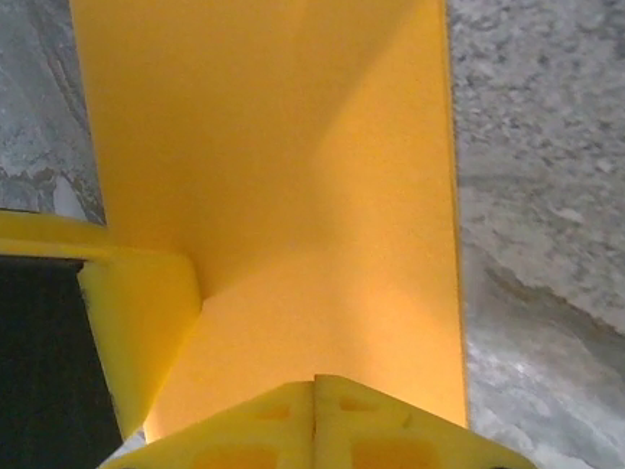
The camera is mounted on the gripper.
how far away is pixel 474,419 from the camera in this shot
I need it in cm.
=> roughly 11.1 cm
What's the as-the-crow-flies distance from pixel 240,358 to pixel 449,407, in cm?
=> roughly 5.8 cm
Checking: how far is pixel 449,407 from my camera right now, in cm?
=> roughly 11.4 cm
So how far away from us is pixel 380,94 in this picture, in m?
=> roughly 0.103 m
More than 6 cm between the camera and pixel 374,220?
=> yes
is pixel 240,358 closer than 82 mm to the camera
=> no
